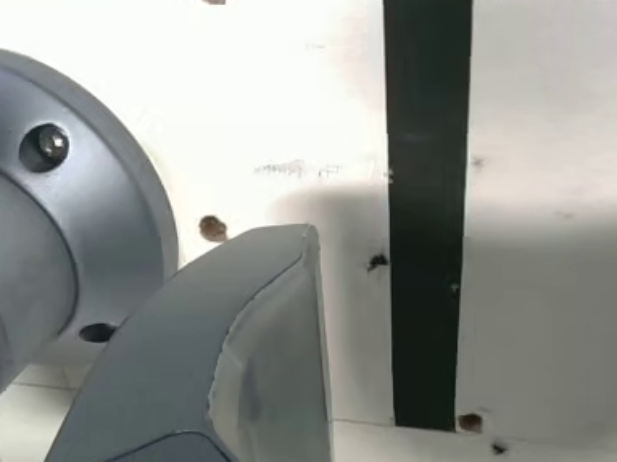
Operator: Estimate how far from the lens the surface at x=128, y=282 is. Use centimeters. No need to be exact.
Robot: Roughly 18 cm from the viewpoint.
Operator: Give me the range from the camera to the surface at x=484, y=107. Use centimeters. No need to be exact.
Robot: Depth: 15 cm.
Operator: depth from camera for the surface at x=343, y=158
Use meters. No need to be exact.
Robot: Approximately 0.17 m.
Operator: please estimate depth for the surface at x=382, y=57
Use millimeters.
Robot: It's roughly 154 mm from the lens.
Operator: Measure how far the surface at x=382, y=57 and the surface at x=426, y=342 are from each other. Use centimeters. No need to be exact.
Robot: It comes to 9 cm.
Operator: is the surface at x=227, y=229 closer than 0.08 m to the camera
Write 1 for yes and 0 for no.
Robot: 0
